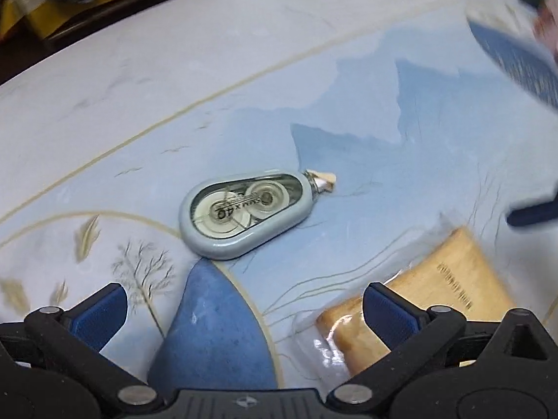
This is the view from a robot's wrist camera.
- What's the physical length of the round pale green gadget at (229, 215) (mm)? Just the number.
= 80
